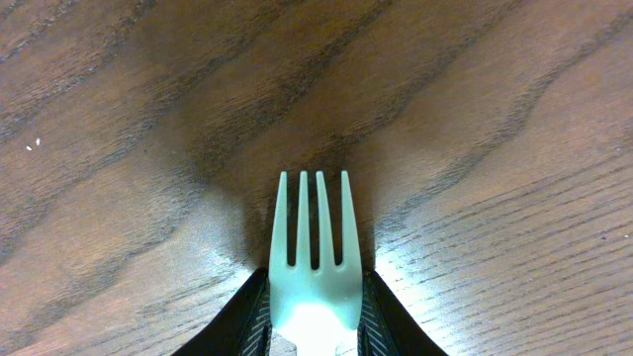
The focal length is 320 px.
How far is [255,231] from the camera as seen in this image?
90 millimetres

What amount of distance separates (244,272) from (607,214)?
4.03 inches

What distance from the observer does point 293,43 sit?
0.231 ft

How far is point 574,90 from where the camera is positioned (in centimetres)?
7.4

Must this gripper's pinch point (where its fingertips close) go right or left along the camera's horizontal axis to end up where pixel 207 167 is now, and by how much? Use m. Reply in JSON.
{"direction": "left", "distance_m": 0.027}

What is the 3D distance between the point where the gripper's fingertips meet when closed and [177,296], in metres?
0.042

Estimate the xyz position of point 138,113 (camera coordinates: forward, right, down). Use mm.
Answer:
(77, -42, -15)

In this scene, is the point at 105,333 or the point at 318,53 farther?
the point at 105,333

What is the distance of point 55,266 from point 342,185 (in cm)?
8.9

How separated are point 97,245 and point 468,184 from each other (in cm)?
10.5

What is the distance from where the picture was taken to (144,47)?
7.1 centimetres

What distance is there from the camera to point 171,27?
0.069 meters

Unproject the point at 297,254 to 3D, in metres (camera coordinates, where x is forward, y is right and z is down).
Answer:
(0.084, -0.004, 0.020)

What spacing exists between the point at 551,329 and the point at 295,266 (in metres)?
0.088

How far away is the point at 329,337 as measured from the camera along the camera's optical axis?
8.7 cm

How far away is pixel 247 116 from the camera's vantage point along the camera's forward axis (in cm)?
7.7

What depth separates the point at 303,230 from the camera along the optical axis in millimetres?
83

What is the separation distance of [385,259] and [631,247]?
0.228 feet

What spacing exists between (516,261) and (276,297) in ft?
0.229

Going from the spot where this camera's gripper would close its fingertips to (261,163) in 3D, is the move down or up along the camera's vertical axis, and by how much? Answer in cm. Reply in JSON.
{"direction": "up", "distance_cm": 3.8}

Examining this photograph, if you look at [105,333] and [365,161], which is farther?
[105,333]

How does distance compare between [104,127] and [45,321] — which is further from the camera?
[45,321]

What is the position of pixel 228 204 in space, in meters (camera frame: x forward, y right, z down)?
(0.086, -0.023, 0.007)

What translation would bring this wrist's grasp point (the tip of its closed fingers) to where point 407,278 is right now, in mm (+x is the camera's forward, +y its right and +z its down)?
(1, 28, -5)

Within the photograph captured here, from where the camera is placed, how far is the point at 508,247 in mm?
91
